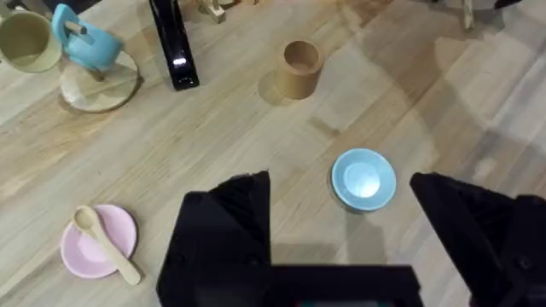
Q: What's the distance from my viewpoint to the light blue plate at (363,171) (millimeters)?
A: 392
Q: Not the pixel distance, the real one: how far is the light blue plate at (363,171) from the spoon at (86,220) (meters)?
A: 0.327
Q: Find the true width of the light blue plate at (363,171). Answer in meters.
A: 0.080
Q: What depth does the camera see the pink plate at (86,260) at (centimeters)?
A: 33.7
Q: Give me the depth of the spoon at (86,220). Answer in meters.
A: 0.343
